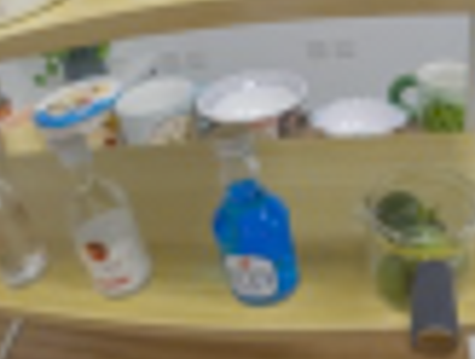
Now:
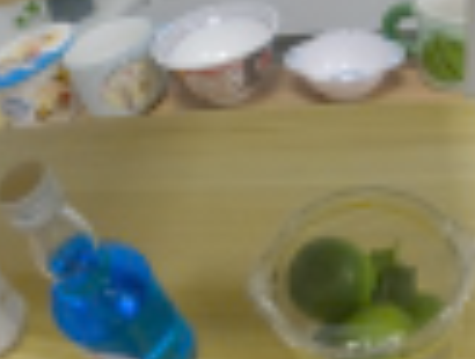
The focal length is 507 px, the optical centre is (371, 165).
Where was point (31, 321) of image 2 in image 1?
[158, 270]
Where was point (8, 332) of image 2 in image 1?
[142, 272]
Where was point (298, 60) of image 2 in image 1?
[319, 120]
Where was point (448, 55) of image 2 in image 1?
[446, 117]
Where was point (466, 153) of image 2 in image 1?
[468, 164]
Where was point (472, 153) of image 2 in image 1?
[472, 164]
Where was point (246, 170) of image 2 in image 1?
[315, 175]
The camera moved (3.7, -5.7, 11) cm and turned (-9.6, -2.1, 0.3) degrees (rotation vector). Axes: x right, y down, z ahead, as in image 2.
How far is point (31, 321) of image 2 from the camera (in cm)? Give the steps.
Match in image 1: (158, 270)
Lens distortion: too large to triangulate
Depth by eye ≈ 19.0 cm
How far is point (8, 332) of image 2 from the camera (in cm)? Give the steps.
Match in image 1: (142, 272)
Lens distortion: too large to triangulate
Depth by eye ≈ 17.4 cm
